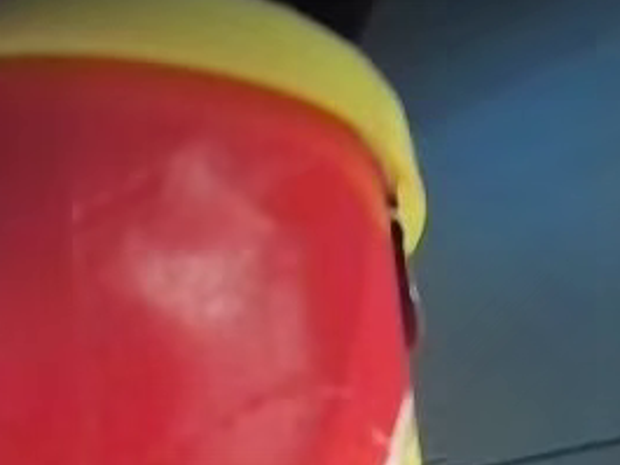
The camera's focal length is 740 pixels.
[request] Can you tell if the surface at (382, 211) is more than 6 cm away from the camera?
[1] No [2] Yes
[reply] [2]
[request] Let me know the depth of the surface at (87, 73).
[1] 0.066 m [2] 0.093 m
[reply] [1]
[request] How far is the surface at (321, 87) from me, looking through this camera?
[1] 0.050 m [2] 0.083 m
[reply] [2]
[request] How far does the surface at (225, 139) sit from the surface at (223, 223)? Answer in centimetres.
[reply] 0.8 cm.
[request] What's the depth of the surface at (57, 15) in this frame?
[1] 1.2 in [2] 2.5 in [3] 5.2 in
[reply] [2]
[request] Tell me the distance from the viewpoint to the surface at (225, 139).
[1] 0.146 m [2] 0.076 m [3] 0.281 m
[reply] [2]
